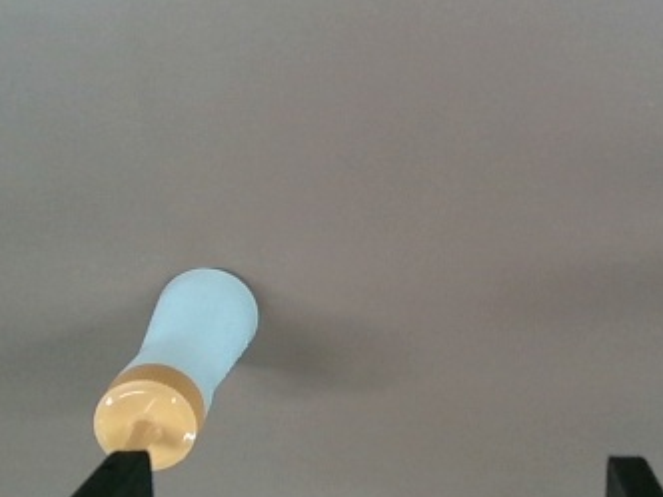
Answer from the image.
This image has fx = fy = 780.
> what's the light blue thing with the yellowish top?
it looks like a small bottle with a lid.
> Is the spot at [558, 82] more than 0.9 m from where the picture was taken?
No
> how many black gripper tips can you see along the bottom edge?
there are two black gripper tips.
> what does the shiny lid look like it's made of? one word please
plastic
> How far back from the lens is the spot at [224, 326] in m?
I'd estimate 0.508 m.
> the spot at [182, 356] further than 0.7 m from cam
No
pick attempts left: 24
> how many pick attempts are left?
there are 24 pick attempts left.
